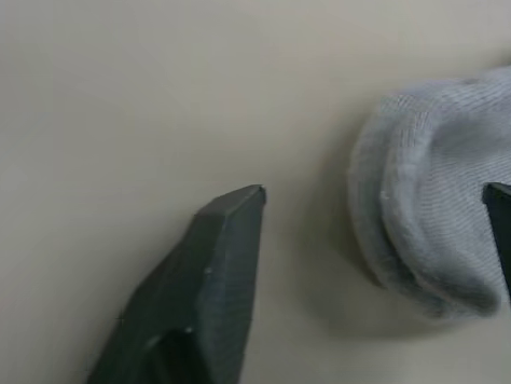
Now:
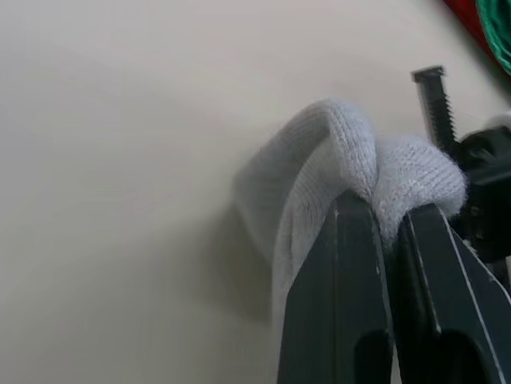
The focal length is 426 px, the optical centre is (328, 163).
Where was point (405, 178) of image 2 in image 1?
moved
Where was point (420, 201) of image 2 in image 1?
moved
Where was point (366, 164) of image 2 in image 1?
moved
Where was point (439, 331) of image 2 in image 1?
on the gripper
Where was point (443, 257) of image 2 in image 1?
on the gripper
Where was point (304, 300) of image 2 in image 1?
on the gripper
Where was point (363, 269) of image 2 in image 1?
on the gripper
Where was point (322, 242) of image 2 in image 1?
on the gripper
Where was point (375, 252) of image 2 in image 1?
on the gripper
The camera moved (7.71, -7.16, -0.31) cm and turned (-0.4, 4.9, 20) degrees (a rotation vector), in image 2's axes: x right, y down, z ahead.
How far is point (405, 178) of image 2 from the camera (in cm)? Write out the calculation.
Same point in image 1: it moved, so can't triangulate
Depth ≈ 8.5 cm
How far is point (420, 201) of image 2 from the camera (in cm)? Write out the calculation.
Same point in image 1: it moved, so can't triangulate
Depth ≈ 8.3 cm
